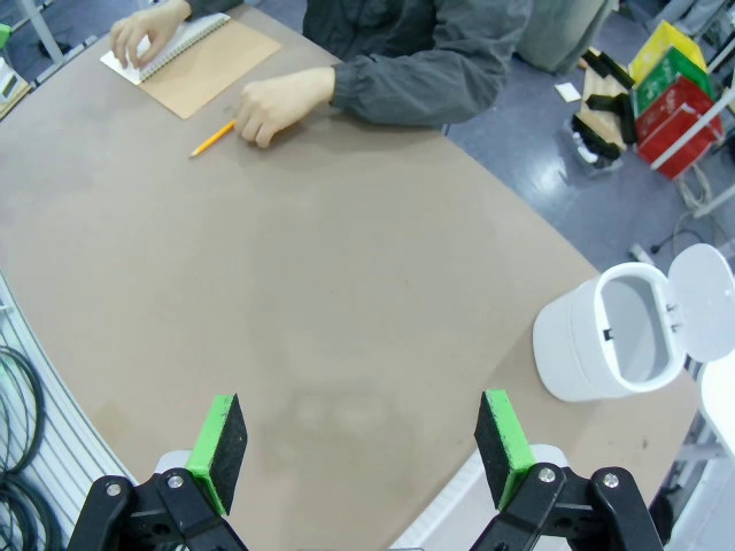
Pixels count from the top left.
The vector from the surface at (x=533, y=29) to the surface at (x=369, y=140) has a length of 1.735m.
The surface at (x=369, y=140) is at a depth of 0.545m.
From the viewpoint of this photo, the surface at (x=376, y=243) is 0.499m away.
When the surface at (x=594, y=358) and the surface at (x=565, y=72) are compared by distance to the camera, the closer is the surface at (x=594, y=358).
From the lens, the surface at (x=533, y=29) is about 1.659m away.
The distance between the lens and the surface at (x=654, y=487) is 0.434m.
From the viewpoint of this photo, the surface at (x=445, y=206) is 0.526m away.
